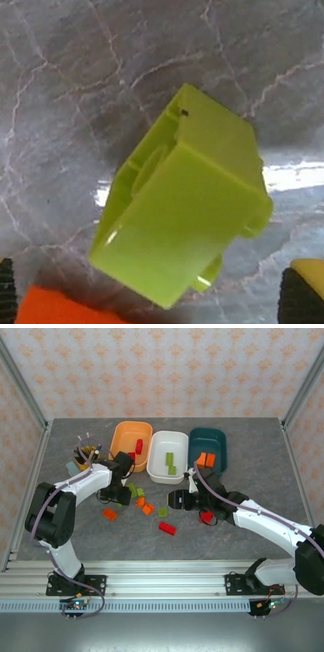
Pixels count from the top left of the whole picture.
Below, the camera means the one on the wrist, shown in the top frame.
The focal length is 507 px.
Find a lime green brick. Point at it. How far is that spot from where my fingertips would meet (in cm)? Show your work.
Where the fingertips would meet: at (146, 282), depth ≈ 9.4 cm
Lime green brick: at (179, 211), depth ≈ 9.0 cm
Ahead = object depth - fingertip depth = 9.0 - 9.4 = -0.4 cm
Right of the fingertips ≈ 0.6 cm
Down from the fingertips ≈ -1.4 cm
Distance = √(ahead² + right² + down²) = √((-0.4)² + 0.6² + (-1.4)²) = 1.6 cm
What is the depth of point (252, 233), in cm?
9.2
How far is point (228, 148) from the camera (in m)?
0.095
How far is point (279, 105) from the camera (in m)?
0.114
